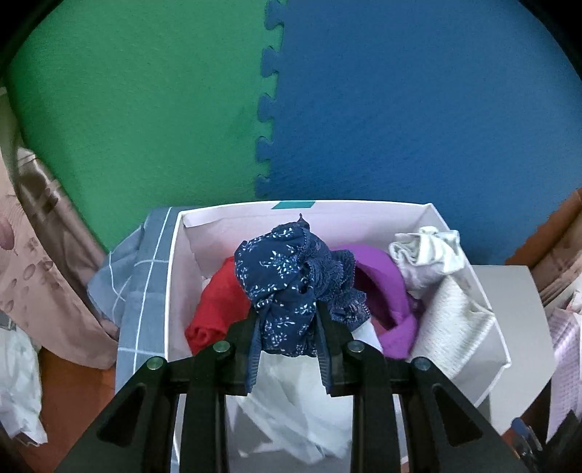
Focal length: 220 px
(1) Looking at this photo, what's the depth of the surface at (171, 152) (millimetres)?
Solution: Approximately 328 millimetres
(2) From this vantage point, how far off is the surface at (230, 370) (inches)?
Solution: Approximately 2.7 inches
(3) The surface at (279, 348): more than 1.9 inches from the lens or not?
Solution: Yes
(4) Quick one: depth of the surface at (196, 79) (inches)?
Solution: Approximately 9.3 inches
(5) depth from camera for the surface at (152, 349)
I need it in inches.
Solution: Approximately 8.1 inches
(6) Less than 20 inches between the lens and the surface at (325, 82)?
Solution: Yes
